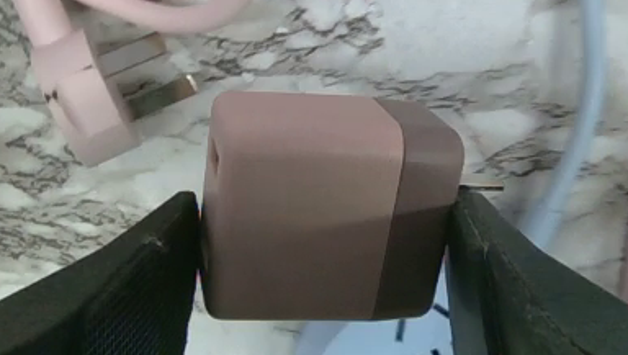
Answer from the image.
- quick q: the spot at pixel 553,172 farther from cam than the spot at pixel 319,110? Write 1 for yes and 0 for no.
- 1
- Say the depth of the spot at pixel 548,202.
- roughly 217 mm
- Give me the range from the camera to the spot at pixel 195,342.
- roughly 242 mm
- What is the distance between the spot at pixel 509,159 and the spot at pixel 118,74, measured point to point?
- roughly 126 mm
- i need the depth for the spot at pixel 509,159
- roughly 230 mm
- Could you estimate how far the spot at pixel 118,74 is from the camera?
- roughly 214 mm
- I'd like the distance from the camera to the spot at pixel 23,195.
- roughly 224 mm
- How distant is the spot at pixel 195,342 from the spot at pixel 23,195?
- roughly 72 mm
